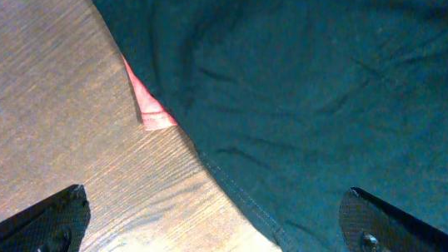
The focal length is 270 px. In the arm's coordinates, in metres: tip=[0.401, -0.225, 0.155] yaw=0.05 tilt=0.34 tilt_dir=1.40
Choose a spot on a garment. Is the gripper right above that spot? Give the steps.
Garment: at (302, 52)
Spot straight below the gripper: (202, 124)
Gap right in the picture: about 0.086 m
Gap up in the picture: about 0.064 m
Picture right, in the arm's axes = (cos(yaw), sin(yaw)) = (cos(0.05), sin(0.05)) = (0.999, 0.050)
Picture up, in the arm's axes = (-sin(yaw), cos(yaw)) = (-0.050, 0.999)
Move = gap right * picture right + gap up * picture up = 0.086 * (0.999, 0.050) + 0.064 * (-0.050, 0.999) = (0.083, 0.068) m
New position = tip + move = (0.401, -0.225) + (0.083, 0.068) = (0.484, -0.157) m
Distance to move = sqrt(0.083^2 + 0.068^2) = 0.107 m
Lined up (within 0.02 m)? 0.107 >= 0.02, so no
